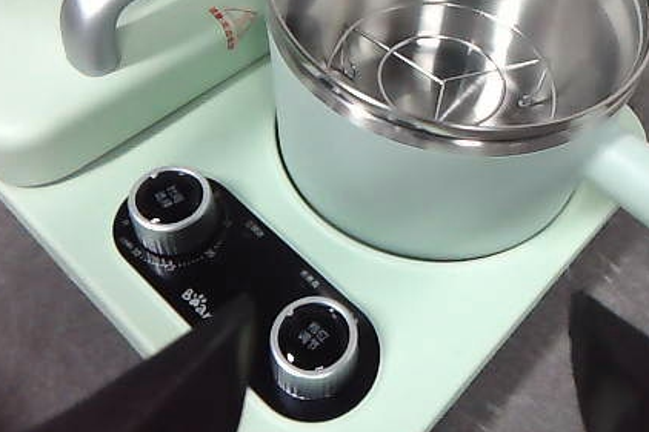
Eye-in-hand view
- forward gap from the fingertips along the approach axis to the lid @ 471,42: 0.232 m
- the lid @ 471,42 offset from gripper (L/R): Right 0.029 m
